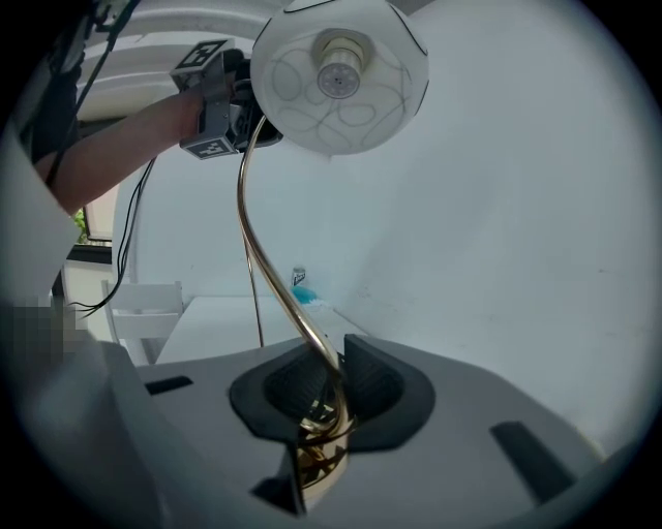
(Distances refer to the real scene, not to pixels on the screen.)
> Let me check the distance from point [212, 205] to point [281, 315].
0.581 m.
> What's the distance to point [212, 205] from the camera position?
0.584 m.
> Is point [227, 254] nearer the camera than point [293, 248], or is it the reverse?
Point [227, 254].
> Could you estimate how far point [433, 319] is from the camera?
0.323 m.
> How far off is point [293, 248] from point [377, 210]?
0.502 m.
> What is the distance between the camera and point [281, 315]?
0.548 m.
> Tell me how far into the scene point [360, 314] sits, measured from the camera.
0.560 m.
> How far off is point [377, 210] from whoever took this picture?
0.468 m.
